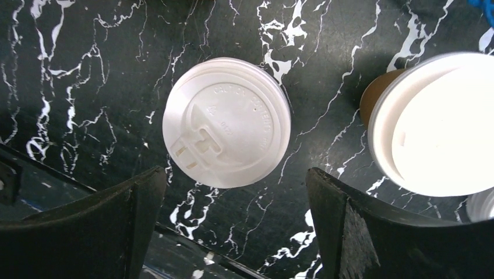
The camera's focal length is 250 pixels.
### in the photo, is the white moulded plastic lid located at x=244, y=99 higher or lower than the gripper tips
The white moulded plastic lid located at x=244, y=99 is higher in the photo.

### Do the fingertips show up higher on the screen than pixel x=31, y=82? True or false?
False.

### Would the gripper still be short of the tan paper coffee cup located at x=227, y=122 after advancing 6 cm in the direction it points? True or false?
False

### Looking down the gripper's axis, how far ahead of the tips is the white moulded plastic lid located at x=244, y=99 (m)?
Around 0.038 m forward.

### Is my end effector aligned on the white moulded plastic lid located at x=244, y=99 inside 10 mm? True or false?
False

